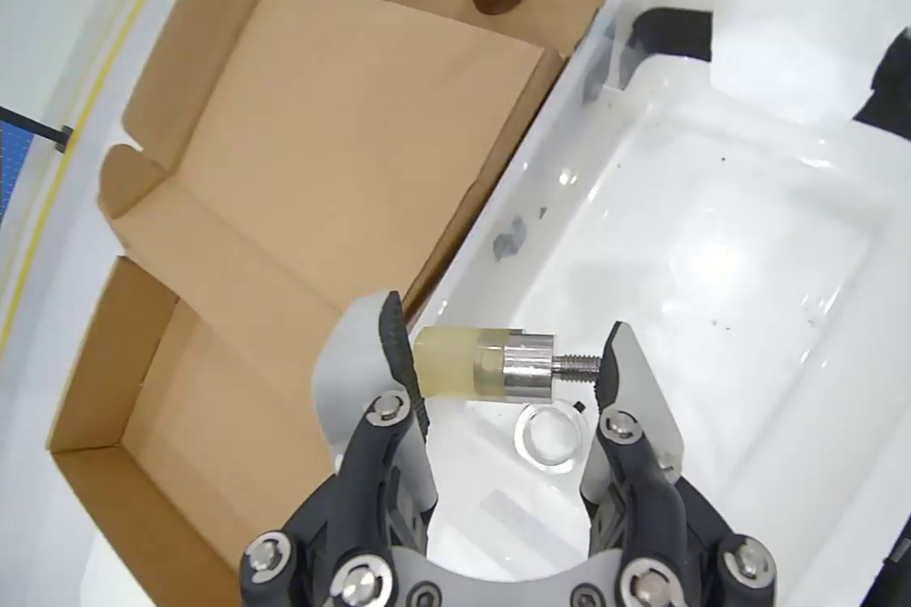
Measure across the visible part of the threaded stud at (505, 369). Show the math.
Real span ≈ 2.5 cm
Edges: (504, 402), (507, 328)
Span in the image = √((507 − 504)² + (402 − 328)²) = 74 px
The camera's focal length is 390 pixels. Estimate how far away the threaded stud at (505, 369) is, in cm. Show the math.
Depth = focal length × real span / span in the image = 390 × 2.5 / 74 = 13.2 cm
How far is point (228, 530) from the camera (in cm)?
33.3
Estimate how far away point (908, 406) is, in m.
0.212
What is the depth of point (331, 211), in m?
0.276
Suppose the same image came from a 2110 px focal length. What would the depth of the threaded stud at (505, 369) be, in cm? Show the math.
Depth = focal length × real span / span in the image = 2110 × 2.5 / 74 = 71.3 cm
